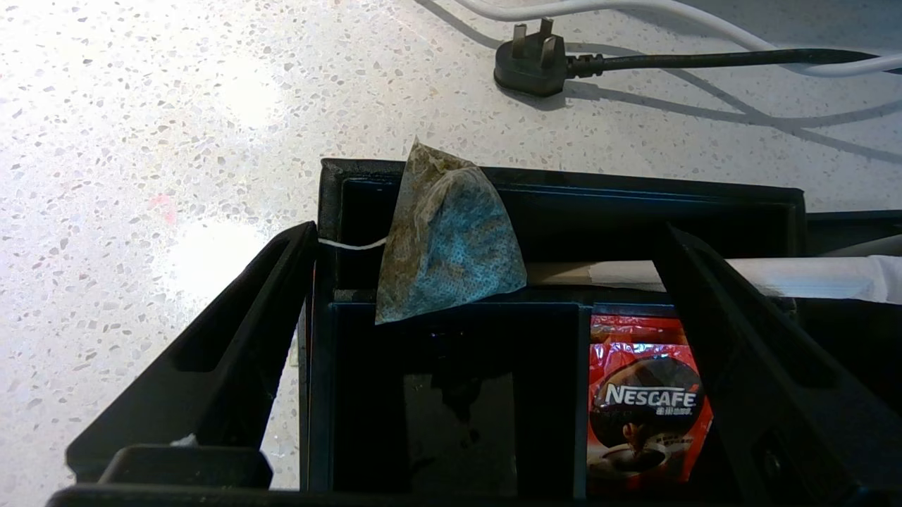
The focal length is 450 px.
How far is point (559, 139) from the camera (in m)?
0.262
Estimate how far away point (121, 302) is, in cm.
19.7
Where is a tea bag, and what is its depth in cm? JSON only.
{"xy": [452, 258], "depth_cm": 11.1}
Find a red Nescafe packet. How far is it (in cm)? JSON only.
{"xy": [650, 407], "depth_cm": 17.0}
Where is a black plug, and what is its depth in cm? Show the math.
Pixel: (530, 57)
Edges: (496, 57), (566, 57)
Apparent size = 566 - 496 = 70 px
True size ≈ 3.9 cm
Distance from the camera = focal length × true size / apparent size = 450 × 3.9 / 70 = 25.1 cm
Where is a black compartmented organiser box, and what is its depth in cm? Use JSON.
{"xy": [587, 217], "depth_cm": 14.9}
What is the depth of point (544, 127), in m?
0.263
